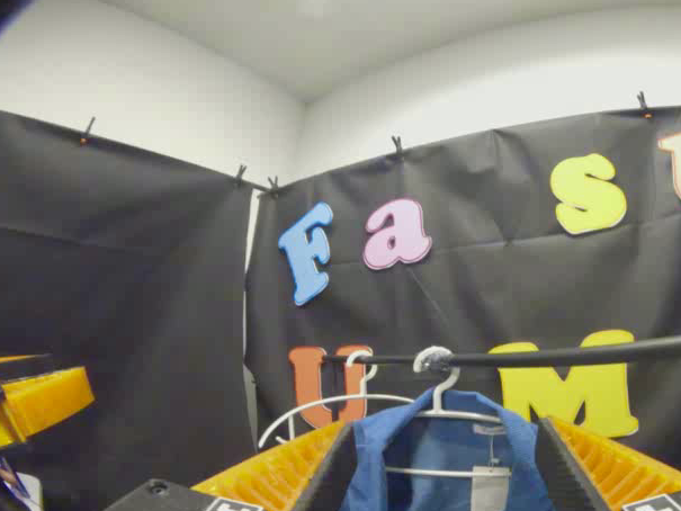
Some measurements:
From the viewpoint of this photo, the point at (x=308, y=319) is 1095 mm away.
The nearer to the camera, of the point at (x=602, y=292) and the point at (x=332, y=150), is the point at (x=602, y=292).
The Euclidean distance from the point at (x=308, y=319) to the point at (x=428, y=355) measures 734 mm.
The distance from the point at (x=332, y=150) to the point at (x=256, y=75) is 985 mm.
